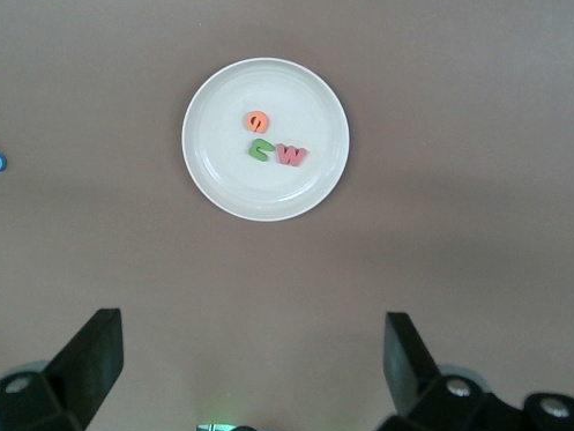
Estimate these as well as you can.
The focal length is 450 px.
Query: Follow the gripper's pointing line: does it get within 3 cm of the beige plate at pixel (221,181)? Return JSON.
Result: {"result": false}
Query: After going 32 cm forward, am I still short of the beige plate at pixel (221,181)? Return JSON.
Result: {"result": true}
